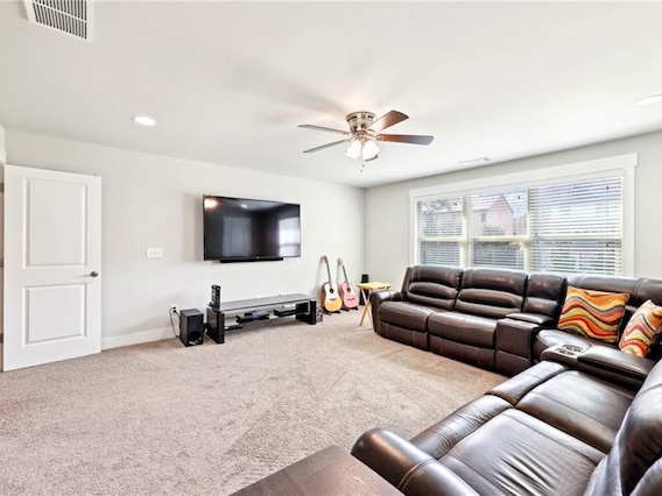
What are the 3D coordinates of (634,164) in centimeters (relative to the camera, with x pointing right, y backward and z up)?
(318, -324, 88)

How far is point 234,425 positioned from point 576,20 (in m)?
3.10

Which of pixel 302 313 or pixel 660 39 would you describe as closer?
pixel 660 39

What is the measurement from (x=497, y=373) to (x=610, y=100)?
2.48m

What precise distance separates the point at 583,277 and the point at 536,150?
162cm

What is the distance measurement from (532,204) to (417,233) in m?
1.79

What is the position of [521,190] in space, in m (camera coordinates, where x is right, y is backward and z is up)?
(2.57, -4.18, 0.78)

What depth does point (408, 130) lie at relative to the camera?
3074 millimetres

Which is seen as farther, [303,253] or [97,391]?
[303,253]

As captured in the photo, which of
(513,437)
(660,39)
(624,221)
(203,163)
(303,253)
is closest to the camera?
(513,437)

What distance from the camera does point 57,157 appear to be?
339 centimetres

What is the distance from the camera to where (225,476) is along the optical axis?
5.57 ft

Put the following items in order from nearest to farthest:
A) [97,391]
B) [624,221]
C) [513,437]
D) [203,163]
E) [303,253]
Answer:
[513,437]
[97,391]
[624,221]
[203,163]
[303,253]

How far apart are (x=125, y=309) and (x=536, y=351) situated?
4.40 m

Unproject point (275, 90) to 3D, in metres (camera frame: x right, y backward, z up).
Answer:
(-0.40, -2.28, 1.15)

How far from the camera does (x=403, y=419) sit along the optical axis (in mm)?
2210

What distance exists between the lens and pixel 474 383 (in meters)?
2.74

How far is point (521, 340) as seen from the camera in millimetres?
2768

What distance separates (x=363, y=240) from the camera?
636 centimetres

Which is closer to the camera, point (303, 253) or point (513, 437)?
point (513, 437)

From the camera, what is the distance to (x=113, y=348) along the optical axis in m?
3.64

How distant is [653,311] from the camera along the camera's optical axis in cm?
225

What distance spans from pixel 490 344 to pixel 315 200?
359cm
